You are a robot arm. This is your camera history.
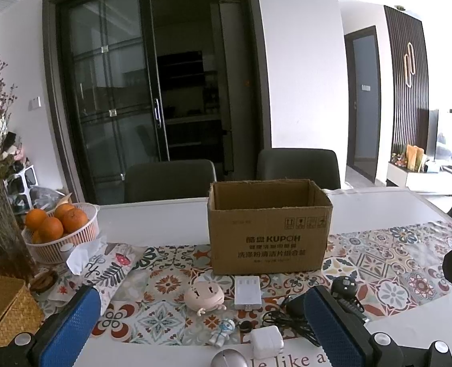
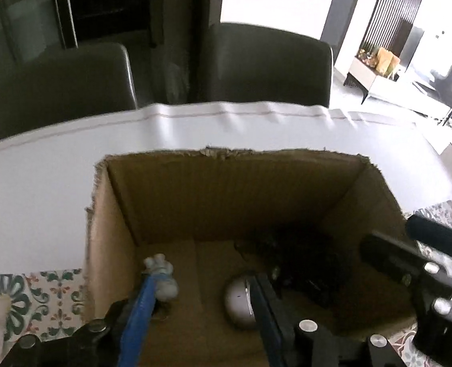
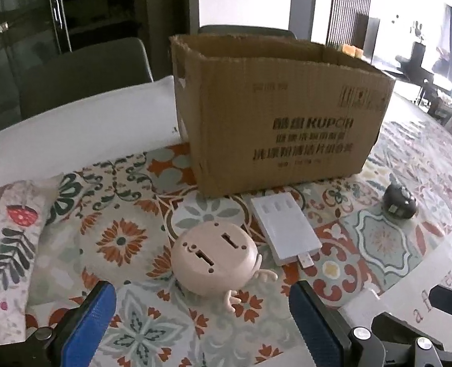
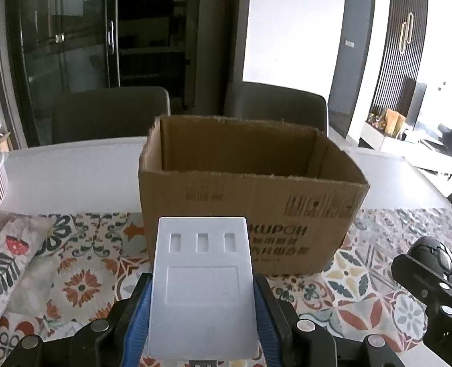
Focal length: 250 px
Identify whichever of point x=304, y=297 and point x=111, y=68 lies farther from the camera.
point x=111, y=68
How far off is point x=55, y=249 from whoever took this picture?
11.5 in
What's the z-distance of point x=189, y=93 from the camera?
63.0 in
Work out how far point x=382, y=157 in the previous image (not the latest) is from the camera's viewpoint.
14.8 in
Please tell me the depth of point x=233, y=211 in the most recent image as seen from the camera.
9.0 in
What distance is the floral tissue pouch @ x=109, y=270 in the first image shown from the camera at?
16.9 in
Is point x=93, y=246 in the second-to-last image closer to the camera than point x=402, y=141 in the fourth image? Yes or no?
yes
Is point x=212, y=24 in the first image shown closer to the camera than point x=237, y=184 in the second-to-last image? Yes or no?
no
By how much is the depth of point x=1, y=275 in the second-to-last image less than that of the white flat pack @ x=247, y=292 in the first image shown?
11.1 in
